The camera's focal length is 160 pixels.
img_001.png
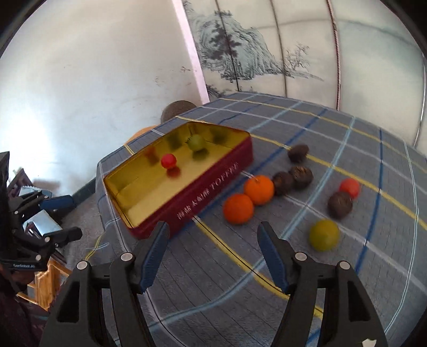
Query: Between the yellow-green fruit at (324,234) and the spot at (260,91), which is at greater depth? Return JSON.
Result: {"answer": "spot at (260,91)"}
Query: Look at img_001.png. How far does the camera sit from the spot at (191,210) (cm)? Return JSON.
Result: {"answer_cm": 21.3}
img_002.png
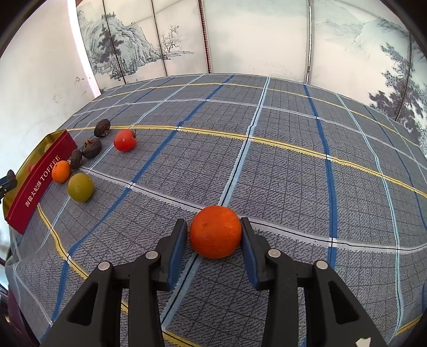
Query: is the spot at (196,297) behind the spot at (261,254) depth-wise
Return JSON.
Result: {"answer": true}
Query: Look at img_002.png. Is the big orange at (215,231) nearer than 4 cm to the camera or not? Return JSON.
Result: {"answer": false}
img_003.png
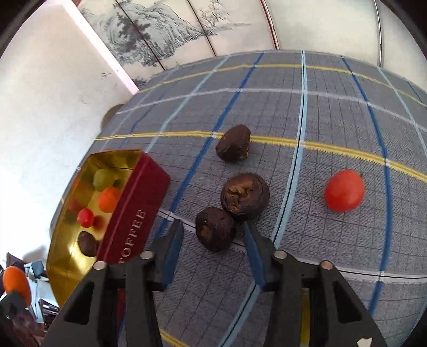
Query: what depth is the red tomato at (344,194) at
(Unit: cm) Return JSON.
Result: {"answer_cm": 8.6}
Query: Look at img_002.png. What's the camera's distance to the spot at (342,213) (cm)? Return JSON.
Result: {"answer_cm": 12.0}
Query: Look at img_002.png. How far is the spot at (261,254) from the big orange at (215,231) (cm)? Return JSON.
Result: {"answer_cm": 3.1}
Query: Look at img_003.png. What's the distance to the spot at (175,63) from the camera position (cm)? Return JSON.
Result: {"answer_cm": 99.3}
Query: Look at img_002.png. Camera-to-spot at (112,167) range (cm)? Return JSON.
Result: {"answer_cm": 19.5}
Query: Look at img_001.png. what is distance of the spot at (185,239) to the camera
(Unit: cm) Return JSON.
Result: {"answer_cm": 19.7}
